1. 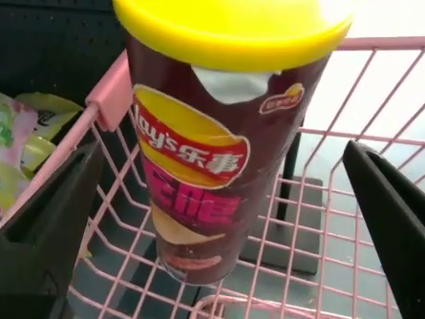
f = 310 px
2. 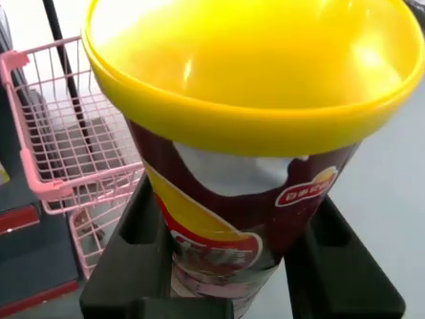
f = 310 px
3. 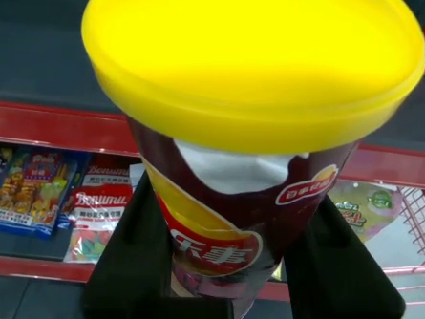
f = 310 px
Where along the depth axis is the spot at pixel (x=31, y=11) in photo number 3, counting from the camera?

41.6cm

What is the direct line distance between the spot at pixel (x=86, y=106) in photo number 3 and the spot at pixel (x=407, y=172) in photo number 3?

33.4cm

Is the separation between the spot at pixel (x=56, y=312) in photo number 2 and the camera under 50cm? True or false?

false

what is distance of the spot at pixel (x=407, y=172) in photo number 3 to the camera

33.7cm

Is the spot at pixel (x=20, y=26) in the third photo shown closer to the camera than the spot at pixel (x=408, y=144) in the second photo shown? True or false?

true

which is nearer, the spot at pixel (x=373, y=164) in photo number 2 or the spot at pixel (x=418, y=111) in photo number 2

the spot at pixel (x=373, y=164) in photo number 2

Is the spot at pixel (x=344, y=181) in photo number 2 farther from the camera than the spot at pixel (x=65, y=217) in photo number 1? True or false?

true

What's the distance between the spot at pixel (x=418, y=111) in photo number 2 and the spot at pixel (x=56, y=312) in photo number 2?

200.7cm

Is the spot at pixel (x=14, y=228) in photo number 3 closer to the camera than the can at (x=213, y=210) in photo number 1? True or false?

false

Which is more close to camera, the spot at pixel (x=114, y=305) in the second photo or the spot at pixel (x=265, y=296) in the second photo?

the spot at pixel (x=114, y=305) in the second photo

